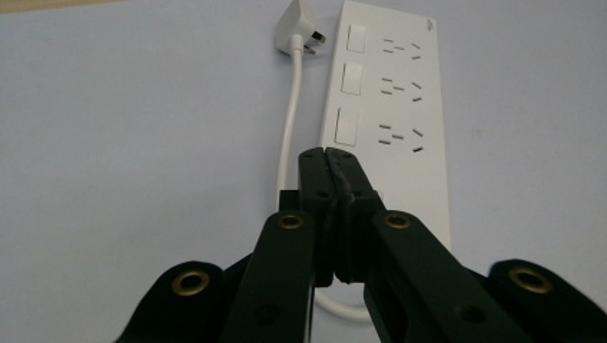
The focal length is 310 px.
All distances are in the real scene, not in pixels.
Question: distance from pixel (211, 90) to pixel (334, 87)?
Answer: 3.8 in or so.

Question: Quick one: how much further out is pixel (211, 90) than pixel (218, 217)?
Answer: by 1.7 in

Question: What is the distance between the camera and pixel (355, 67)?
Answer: Looks like 9.3 in.

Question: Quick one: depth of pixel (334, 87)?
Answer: Approximately 8.9 in.

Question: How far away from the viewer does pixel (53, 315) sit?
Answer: Looks like 6.5 in.

